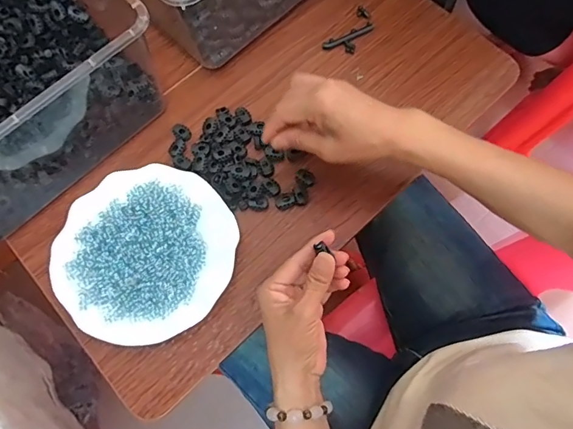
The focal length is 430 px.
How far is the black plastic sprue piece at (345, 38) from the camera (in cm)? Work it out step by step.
Opposite edges: (322, 49), (374, 26)
Actual size ~ 7.1 cm
Size in pixels = sqrt((374 - 322)**2 + (49 - 26)**2) = 57 px
Depth = focal length * actual size / size in pixels = 430 * 7.1 / 57 = 53.6 cm
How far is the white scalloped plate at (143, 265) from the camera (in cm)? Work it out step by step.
Opposite edges: (49, 254), (235, 254)
Actual size ~ 19.6 cm
Size in pixels = 235 - 49 = 186 px
Depth = focal length * actual size / size in pixels = 430 * 19.6 / 186 = 45.3 cm
